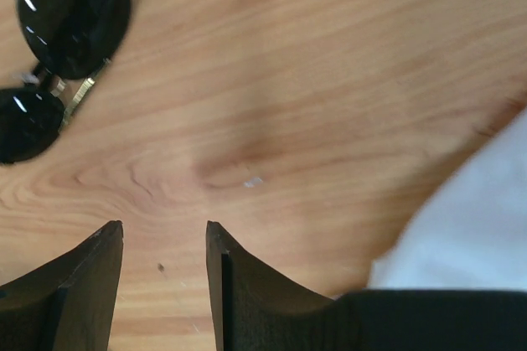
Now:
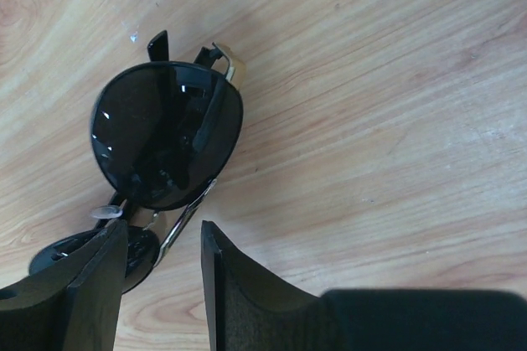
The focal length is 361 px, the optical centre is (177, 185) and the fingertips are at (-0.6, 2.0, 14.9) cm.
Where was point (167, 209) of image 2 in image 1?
[73, 78]
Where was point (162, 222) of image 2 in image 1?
[68, 90]
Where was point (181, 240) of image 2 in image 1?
[80, 112]
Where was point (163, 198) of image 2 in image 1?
[72, 70]
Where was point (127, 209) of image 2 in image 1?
[46, 77]
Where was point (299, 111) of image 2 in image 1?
[168, 17]
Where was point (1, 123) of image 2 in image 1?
out of view
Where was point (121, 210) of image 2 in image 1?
[41, 78]
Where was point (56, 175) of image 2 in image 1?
out of view
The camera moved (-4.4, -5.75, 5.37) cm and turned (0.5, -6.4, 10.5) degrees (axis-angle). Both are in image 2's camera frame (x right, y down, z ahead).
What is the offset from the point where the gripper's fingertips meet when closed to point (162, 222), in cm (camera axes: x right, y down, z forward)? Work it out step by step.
Match in image 1: (68, 90)
Lens distortion: small
Corrected for the turn = (68, 90) rotated by (-0.5, 6.4, -10.5) degrees = (96, 113)
Parallax in y = 113 − 222 = -109 px
Pixels from centre = 113 − 185 = -72 px
Depth = (focal length × move down − pixels from centre × move ahead) ÷ parallax = (361 × (-5.75) − (-72) × 5.37) ÷ (-109) = (-2075.75 − (-386.64)) ÷ (-109) = -1689.11 ÷ (-109) = 15.5 cm
Right of the camera = (x − centre x) × depth ÷ focal length = (162 − 177) × 15.5 ÷ 361 = -0.6 cm
Down from the camera = (y − centre y) × depth ÷ focal length = (222 − 185) × 15.5 ÷ 361 = 1.6 cm
Offset = (right, down, depth) − fingertips = (-0.6, 1.6, 15.5) − (-0.6, 2.0, 14.9) = (0.0, -0.4, 0.6) cm
Would closing now pinch that exact spot? maybe
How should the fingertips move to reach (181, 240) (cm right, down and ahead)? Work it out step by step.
Match in image 1: (80, 112)
Lens distortion: small
Corrected for the turn = (80, 112) rotated by (-0.5, 6.4, -10.5) degrees = (111, 132)
Parallax in y = 132 − 240 = -108 px
Pixels from centre = 132 − 185 = -53 px
Depth = (focal length × move down − pixels from centre × move ahead) ÷ parallax = (361 × (-5.75) − (-53) × 5.37) ÷ (-108) = (-2075.75 − (-284.61)) ÷ (-108) = -1791.14 ÷ (-108) = 16.6 cm
Right of the camera = (x − centre x) × depth ÷ focal length = (181 − 177) × 16.6 ÷ 361 = 0.2 cm
Down from the camera = (y − centre y) × depth ÷ focal length = (240 − 185) × 16.6 ÷ 361 = 2.5 cm
Offset = (right, down, depth) − fingertips = (0.2, 2.5, 16.6) − (-0.6, 2.0, 14.9) = (0.8, 0.5, 1.7) cm
Would closing now pinch that exact spot? maybe
